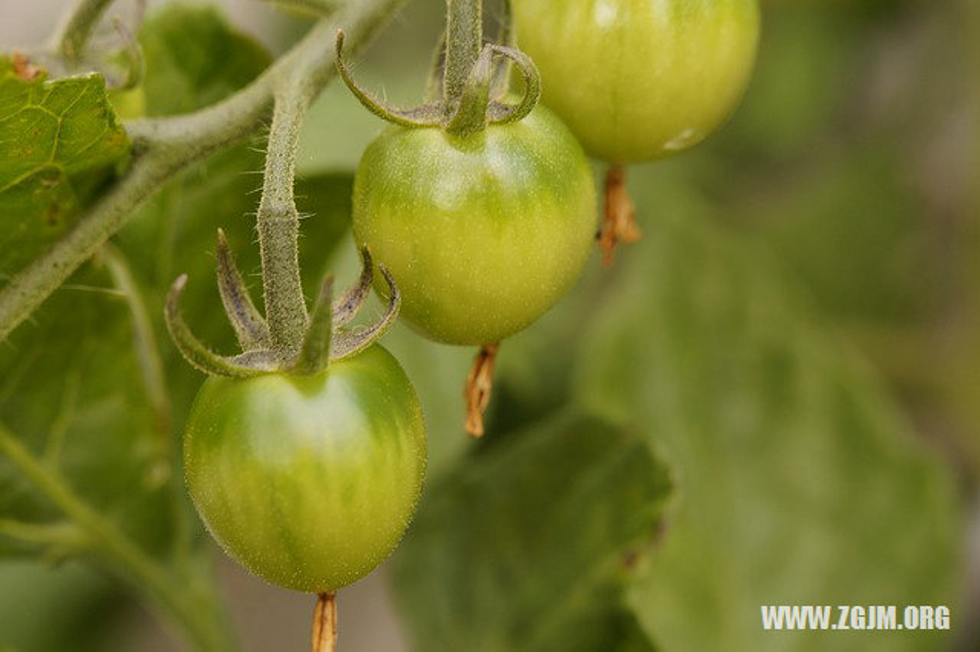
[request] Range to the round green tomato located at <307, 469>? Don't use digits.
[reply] Twenty centimetres.
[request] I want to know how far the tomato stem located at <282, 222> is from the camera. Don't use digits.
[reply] Twenty centimetres.
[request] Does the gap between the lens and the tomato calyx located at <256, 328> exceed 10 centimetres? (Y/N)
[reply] Y.
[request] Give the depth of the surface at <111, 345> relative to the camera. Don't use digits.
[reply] Twenty-seven centimetres.
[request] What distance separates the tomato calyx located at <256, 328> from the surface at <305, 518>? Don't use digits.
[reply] Two centimetres.
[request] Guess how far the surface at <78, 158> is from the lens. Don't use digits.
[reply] Twenty-two centimetres.
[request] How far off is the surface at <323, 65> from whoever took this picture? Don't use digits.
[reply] Twenty-one centimetres.
